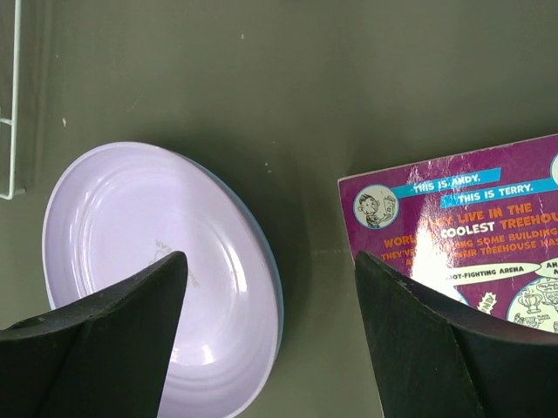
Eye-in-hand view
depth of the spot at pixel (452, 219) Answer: 17.0 centimetres
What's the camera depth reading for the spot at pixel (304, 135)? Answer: 21.5 centimetres
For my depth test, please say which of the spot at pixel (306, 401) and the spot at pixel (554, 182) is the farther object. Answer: the spot at pixel (306, 401)
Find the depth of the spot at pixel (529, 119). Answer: 17.7 centimetres
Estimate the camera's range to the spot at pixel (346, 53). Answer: 20.1 centimetres
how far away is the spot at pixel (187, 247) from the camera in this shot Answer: 23.6 centimetres
